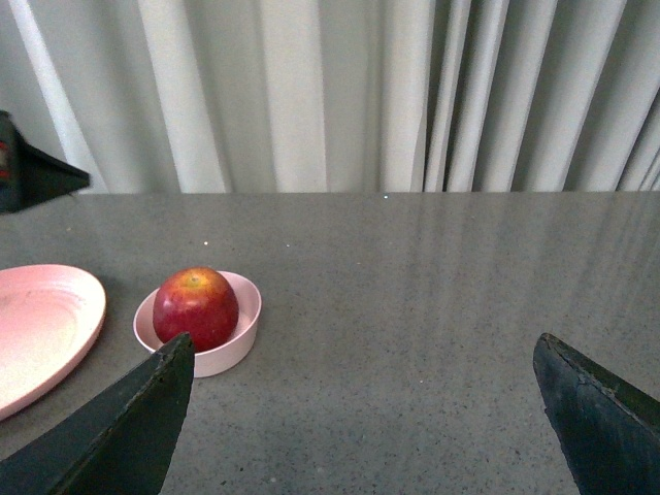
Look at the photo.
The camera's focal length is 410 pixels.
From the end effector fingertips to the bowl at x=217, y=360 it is 0.296 m.
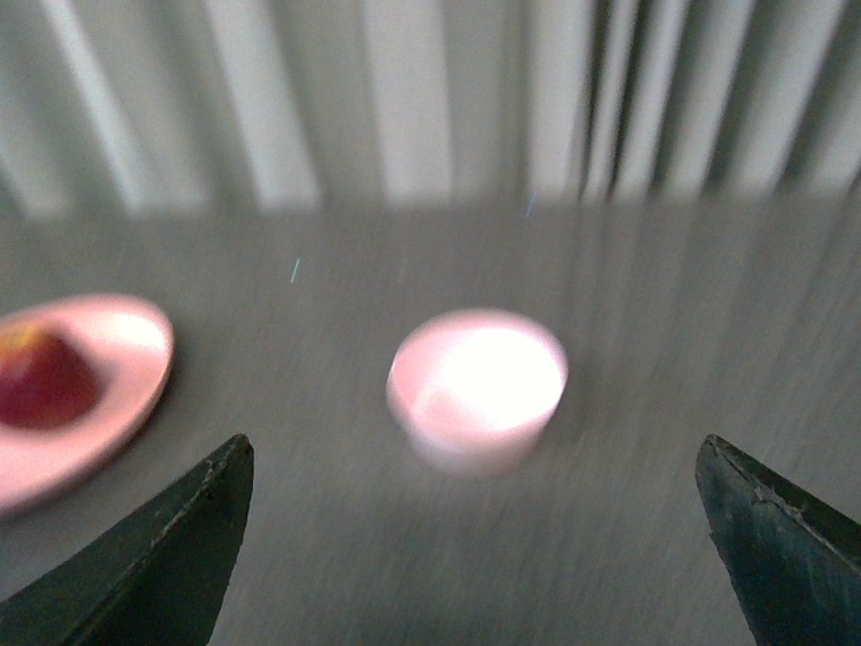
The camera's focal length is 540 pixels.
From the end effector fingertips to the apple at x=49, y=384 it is 0.398 m.
